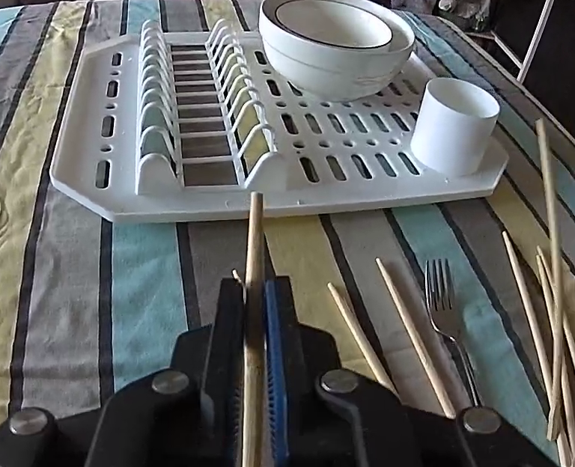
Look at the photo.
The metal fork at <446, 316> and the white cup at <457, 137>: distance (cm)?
15.0 centimetres
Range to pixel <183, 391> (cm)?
8.0 centimetres
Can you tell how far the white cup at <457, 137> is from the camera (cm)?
35.3 centimetres
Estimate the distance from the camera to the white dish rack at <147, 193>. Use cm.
30.7 centimetres
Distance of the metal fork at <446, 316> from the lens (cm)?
29.0 centimetres
